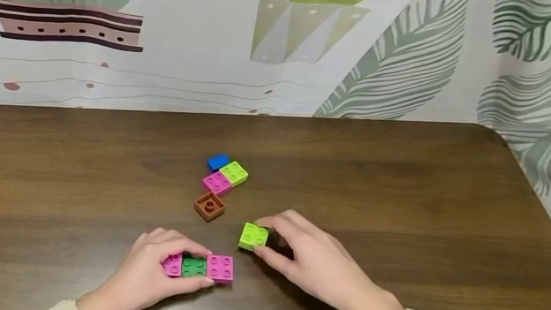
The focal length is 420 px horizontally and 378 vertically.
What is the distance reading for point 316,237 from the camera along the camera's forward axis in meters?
0.516

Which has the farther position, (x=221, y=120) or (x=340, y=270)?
(x=221, y=120)

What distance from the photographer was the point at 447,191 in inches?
28.04

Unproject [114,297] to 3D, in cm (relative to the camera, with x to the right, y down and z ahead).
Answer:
(-17.5, 17.7, 43.9)

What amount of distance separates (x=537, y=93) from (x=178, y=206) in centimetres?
51.0

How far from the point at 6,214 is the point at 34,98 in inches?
8.87

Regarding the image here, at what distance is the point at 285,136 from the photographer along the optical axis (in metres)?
0.726

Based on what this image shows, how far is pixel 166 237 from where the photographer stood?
510mm

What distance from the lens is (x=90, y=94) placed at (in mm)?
623

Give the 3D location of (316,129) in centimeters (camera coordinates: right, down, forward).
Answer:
(6.5, -4.9, 74.6)

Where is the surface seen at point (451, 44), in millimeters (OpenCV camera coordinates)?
(220, -161, 613)

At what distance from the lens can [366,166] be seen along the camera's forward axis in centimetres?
70.8

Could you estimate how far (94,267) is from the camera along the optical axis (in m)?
0.508

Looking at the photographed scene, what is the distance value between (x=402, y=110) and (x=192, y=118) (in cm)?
34.0

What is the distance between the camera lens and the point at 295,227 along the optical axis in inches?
20.65

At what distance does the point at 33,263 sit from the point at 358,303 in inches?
15.42

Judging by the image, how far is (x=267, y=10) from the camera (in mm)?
500

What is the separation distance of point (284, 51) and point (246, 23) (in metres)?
0.080

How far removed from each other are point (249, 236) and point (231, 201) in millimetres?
88
